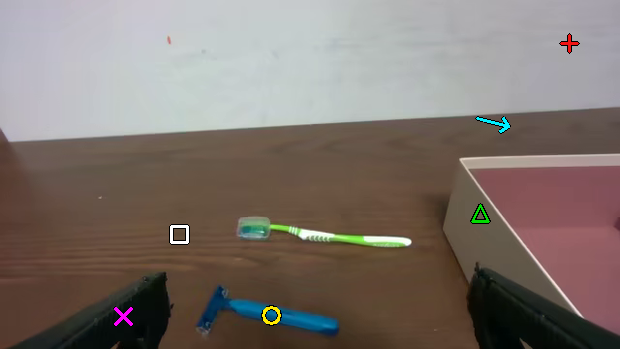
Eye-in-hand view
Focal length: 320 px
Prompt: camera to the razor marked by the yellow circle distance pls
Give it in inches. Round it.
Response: Around 10 in

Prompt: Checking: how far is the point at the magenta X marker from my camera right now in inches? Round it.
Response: Around 3 in

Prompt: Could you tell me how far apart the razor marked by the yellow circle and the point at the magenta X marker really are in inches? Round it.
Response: Around 8 in

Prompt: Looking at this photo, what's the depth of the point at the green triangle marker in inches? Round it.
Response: Around 11 in

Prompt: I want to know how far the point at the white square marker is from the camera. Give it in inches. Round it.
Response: Around 14 in

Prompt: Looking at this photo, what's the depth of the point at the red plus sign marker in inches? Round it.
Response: Around 22 in

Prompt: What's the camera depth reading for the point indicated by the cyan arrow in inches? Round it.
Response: Around 23 in

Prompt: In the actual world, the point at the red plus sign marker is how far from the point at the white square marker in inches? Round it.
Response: Around 28 in

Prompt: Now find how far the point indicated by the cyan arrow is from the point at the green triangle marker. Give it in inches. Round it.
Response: Around 15 in

